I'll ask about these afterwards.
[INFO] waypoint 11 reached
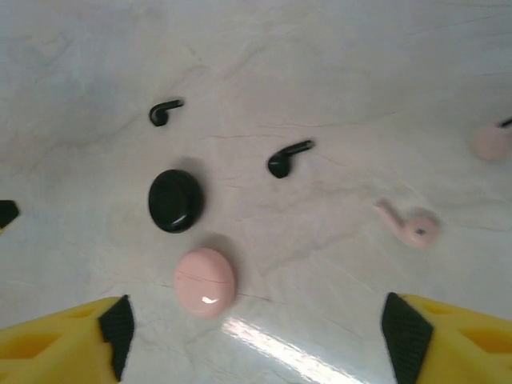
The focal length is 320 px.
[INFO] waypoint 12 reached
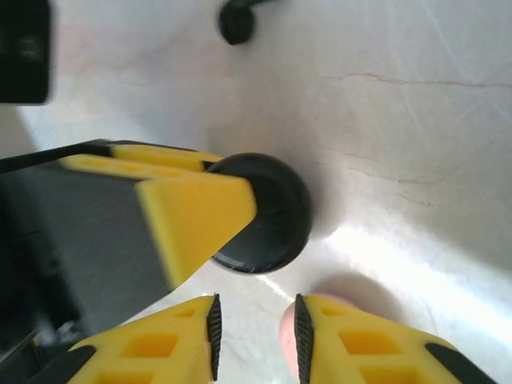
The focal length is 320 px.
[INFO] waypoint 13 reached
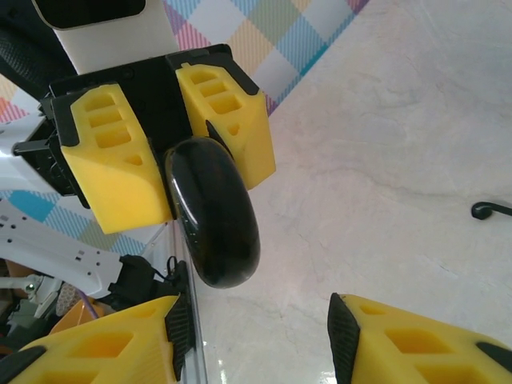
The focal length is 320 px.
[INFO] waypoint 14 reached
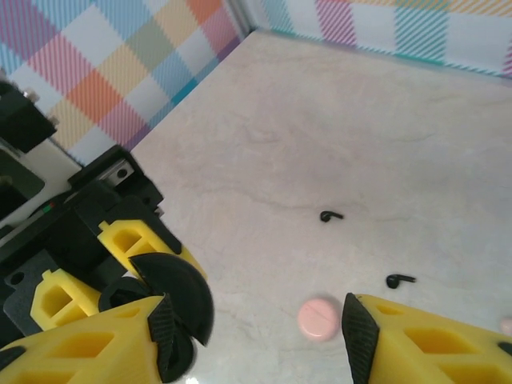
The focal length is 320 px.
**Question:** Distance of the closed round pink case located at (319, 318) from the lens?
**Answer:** 14.5 inches

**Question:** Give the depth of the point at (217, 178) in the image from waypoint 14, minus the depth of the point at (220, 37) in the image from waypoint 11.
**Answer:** 13.4 inches

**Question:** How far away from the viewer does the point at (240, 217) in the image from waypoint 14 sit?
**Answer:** 20.3 inches

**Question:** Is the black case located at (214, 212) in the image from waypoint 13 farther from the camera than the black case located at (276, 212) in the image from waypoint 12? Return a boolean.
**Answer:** false

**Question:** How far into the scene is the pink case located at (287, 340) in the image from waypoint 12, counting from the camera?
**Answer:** 5.4 inches

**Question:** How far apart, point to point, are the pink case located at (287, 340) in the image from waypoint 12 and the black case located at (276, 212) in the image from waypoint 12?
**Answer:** 2.4 inches

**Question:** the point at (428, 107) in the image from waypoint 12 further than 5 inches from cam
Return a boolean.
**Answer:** false

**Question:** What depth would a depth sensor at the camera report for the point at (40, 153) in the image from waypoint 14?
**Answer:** 5.8 inches

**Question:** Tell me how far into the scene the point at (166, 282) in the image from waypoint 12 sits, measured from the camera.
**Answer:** 3.8 inches

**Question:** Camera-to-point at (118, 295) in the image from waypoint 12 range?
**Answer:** 3.9 inches

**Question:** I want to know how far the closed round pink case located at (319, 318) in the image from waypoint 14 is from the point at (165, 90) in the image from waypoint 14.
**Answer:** 26.1 inches

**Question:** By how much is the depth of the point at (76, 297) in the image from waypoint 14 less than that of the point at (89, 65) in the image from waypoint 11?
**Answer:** 7.8 inches

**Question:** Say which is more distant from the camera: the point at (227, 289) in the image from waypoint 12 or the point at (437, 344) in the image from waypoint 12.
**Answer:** the point at (227, 289) in the image from waypoint 12

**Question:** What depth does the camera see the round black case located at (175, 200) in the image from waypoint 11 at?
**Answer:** 9.1 inches

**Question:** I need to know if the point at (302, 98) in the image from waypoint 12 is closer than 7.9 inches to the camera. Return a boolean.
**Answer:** true

